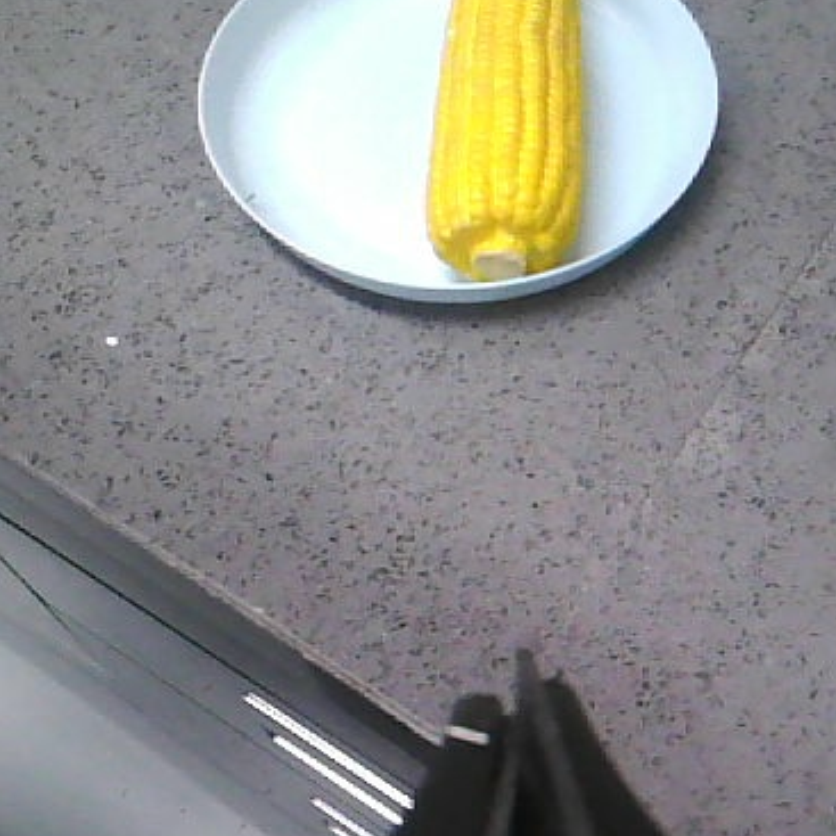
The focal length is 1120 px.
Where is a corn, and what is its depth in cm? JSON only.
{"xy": [504, 183], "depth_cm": 34.7}
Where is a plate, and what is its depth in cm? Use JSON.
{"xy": [317, 80], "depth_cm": 42.4}
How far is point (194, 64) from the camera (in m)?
0.434
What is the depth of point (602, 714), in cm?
31.3
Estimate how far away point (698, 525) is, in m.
0.341
